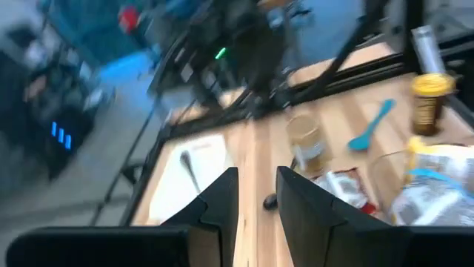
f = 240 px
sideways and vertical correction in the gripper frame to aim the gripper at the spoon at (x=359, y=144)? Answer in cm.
right: 23.0, then down: 12.3

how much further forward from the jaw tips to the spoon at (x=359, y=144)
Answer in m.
0.346

